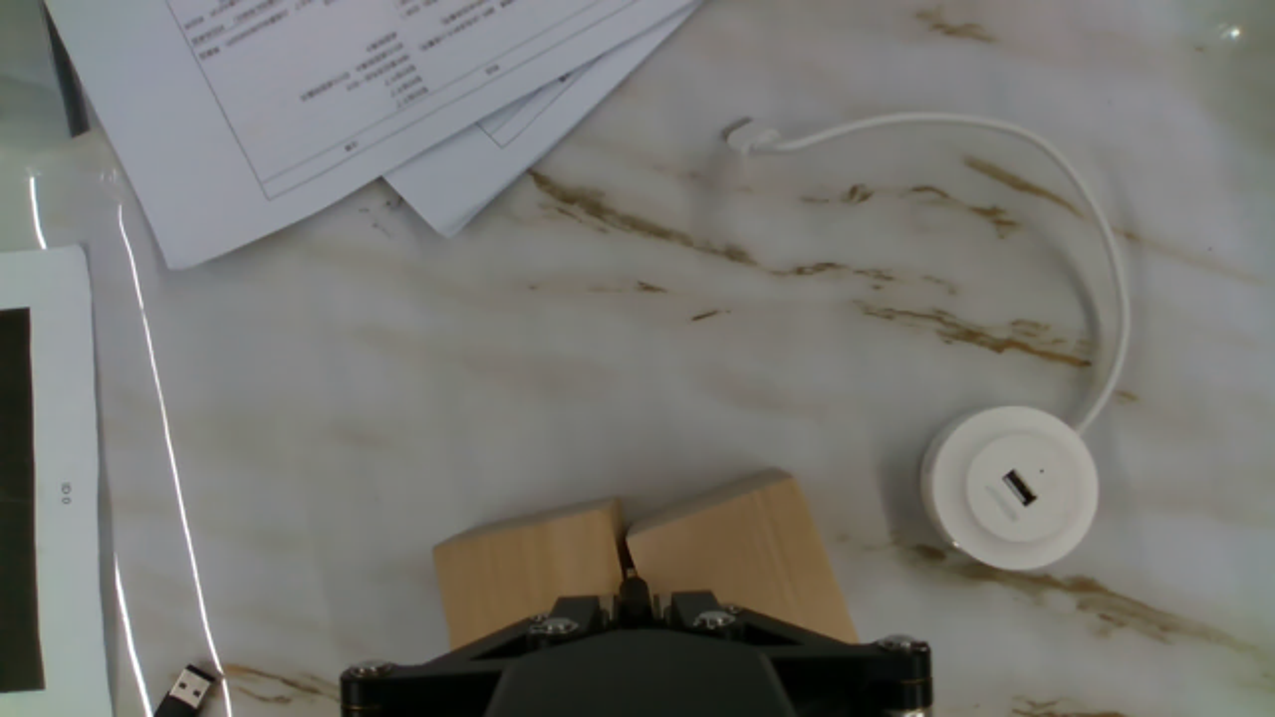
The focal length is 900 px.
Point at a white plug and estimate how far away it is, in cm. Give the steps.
Pixel: (1007, 467)
Endpoints: (923, 487), (1096, 487)
Span in pixels = 1096 - 923 = 173 px
Physical span: about 6.1 cm
Depth = focal length * physical span / span in pixels = 900 * 6.1 / 173 = 31.7 cm
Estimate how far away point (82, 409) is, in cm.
35.6
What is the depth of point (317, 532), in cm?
35.2
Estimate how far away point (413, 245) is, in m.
0.360
